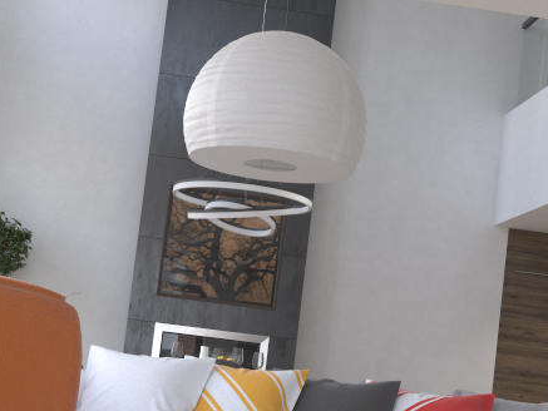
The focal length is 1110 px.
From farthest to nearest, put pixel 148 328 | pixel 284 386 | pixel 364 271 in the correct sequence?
pixel 364 271
pixel 148 328
pixel 284 386

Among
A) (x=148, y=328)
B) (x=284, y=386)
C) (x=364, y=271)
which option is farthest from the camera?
(x=364, y=271)

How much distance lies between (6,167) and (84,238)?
95 centimetres

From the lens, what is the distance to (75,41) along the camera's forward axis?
1023cm

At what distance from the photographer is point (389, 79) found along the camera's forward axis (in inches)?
416

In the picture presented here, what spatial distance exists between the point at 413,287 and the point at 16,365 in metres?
9.64

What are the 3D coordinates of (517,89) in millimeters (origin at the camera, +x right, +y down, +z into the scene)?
(2275, -1075, 10700)

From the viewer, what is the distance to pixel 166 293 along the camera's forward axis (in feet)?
31.7

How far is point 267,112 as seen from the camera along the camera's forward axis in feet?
11.1

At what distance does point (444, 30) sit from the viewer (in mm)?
10699

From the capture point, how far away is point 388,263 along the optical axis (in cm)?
1029

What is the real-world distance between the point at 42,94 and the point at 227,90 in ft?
23.0

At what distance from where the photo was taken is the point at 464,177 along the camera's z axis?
10.5 m

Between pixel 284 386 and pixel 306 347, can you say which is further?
pixel 306 347

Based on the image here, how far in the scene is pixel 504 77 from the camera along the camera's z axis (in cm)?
1070

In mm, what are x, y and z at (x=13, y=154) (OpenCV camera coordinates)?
(-2355, -458, 10005)

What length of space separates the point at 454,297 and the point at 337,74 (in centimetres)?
710

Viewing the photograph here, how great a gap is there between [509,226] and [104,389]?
677 centimetres

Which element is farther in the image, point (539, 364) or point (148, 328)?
point (539, 364)

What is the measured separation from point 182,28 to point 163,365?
6131 millimetres

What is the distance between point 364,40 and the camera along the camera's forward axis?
10585 millimetres

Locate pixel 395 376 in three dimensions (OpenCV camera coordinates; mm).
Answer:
(1112, 1567, 10148)
